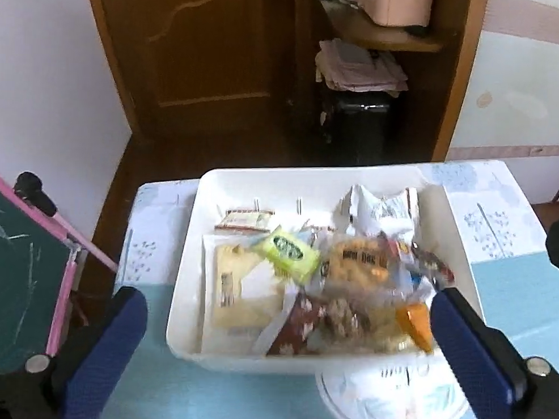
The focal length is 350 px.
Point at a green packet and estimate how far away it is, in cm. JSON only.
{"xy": [279, 248], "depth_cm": 37.7}
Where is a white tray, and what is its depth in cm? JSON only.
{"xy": [316, 189], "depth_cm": 46.1}
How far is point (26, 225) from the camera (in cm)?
51.6
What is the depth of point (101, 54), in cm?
127.9
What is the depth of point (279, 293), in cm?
35.6
